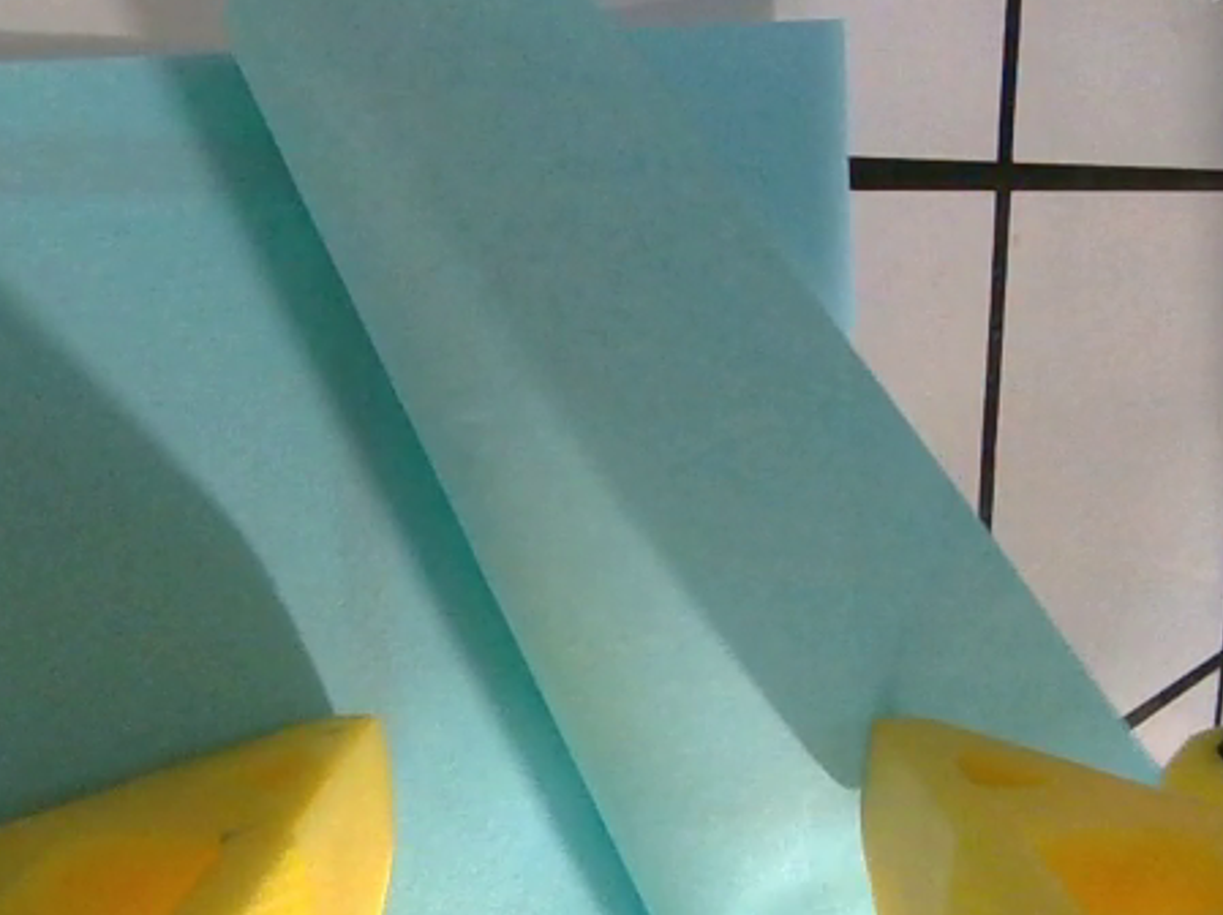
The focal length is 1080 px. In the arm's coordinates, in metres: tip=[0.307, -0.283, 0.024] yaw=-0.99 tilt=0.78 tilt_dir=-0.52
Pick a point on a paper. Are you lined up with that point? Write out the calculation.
Paper: at (734, 562)
Where the gripper would land if it went straight down: (530, 718)
Gap right in the picture ≈ 0.009 m
Gap up in the picture ≈ 0.018 m
Picture right, in the arm's axes = (cos(yaw), sin(yaw)) = (cos(-0.99), sin(-0.99)) = (0.549, -0.836)
Picture up, in the arm's axes = (-sin(yaw), cos(yaw)) = (0.836, 0.549)
Move = gap right · picture right + gap up · picture up = 0.009 · (0.549, -0.836) + 0.018 · (0.836, 0.549) = (0.020, 0.002) m
Target = tip + move = (0.307, -0.283) + (0.020, 0.002) = (0.327, -0.281) m
Distance to move = √(0.020² + 0.002²) = 0.02010 m
Lined up (within 0.02 m)? 0.02010 ≥ 0.02, so no
